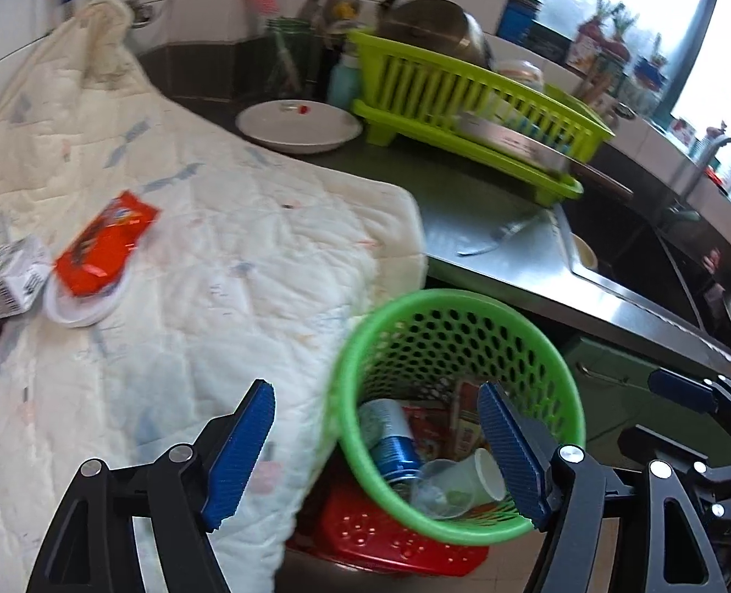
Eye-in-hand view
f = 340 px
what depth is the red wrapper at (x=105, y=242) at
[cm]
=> 21.6 centimetres.
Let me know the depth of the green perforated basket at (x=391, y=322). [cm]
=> 35.1 centimetres.
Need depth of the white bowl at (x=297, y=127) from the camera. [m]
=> 0.483 metres.
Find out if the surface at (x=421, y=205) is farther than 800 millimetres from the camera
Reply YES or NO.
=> NO.
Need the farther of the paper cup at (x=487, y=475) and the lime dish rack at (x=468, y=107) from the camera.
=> The lime dish rack.
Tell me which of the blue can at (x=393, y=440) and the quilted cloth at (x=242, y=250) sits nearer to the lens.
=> The quilted cloth.
